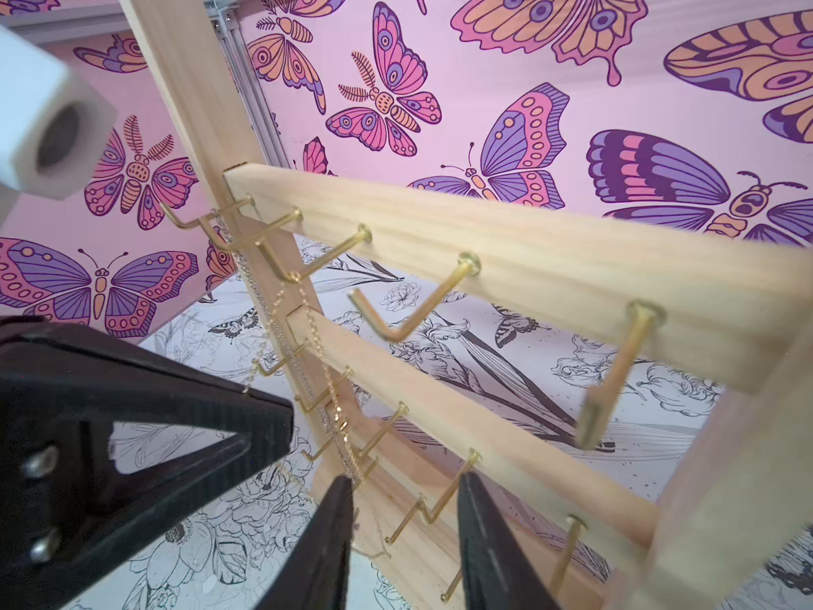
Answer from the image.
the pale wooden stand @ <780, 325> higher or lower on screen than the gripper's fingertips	Higher.
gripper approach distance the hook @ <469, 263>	23 mm.
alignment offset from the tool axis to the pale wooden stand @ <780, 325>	Right 62 mm; up 59 mm.
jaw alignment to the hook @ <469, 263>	Right 16 mm; up 55 mm.
